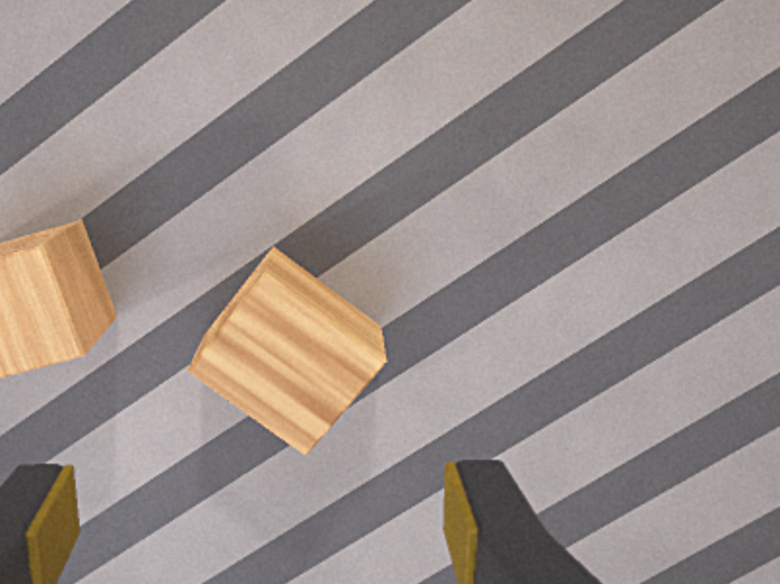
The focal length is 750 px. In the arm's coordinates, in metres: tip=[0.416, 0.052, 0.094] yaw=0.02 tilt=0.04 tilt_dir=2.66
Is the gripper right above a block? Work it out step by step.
Block: pixel (290, 352)
Spot straight below the gripper: (284, 356)
Error right in the image ≈ 0.002 m
Error up in the image ≈ 0.001 m
Image right, in the arm's axes = (cos(yaw), sin(yaw)) = (cos(0.02), sin(0.02)) = (1.000, 0.020)
Image up, in the arm's axes = (-sin(yaw), cos(yaw)) = (-0.020, 1.000)
Move = error right × image right + error up × image up = 0.002 × (1.000, 0.020) + 0.001 × (-0.020, 1.000) = (0.002, 0.001) m
Target = tip + move = (0.416, 0.052) + (0.002, 0.001) = (0.418, 0.053) m
Length of the move = √(0.002² + 0.001²) = 0.002 m
Lined up (within 0.02 m)? 0.002 < 0.02, so yes
